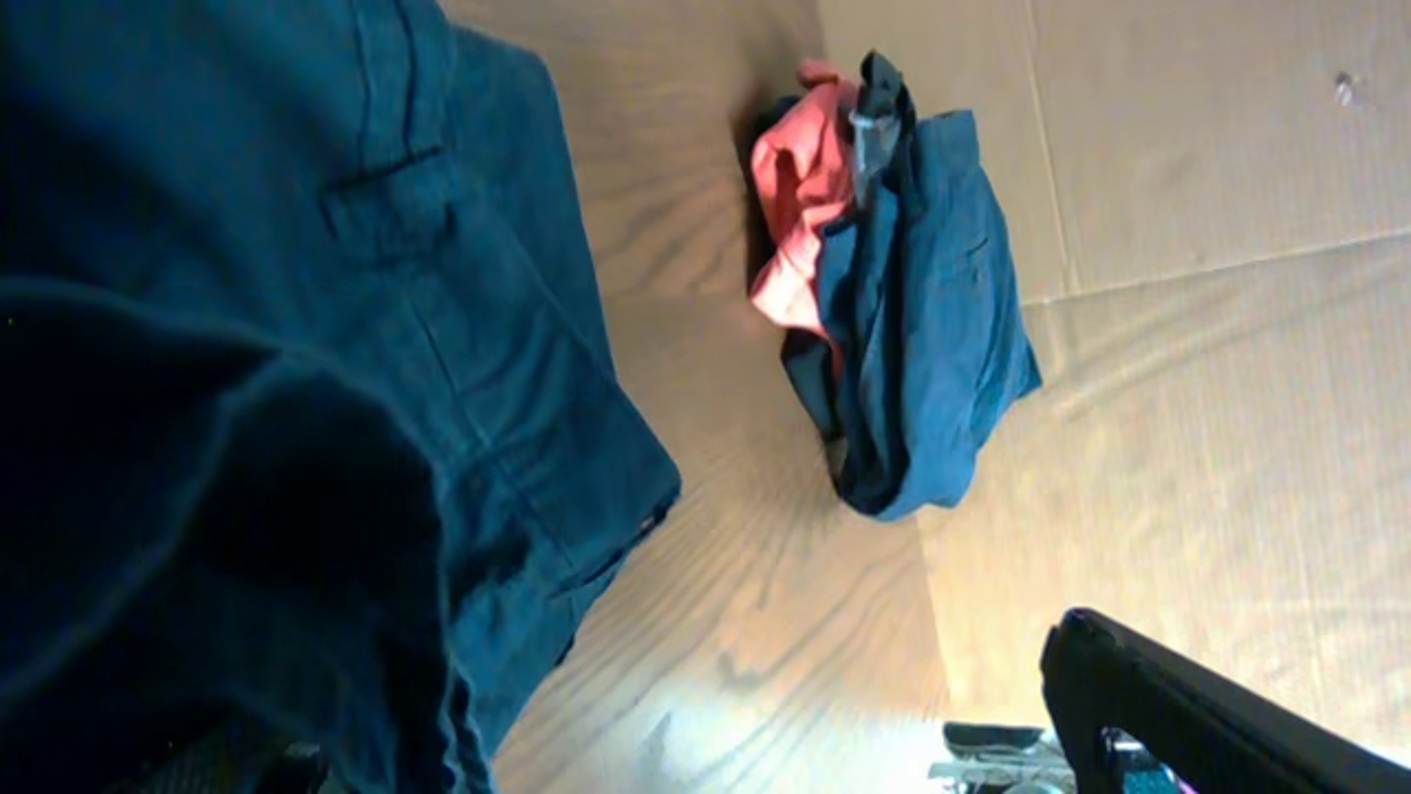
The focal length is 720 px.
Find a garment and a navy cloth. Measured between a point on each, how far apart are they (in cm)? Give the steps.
Garment: pixel (801, 162), depth ≈ 44.8 cm
Navy cloth: pixel (918, 294), depth ≈ 43.4 cm
Offset in the image plane ≈ 10.9 cm
Depth offset = 44.8 - 43.4 = 1.4 cm
Distance = √(offset in the image plane² + depth offset²) = √(10.9² + 1.4²) = 11.0 cm
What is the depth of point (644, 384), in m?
0.34
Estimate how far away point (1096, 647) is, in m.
0.09
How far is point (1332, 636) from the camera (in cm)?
57.2
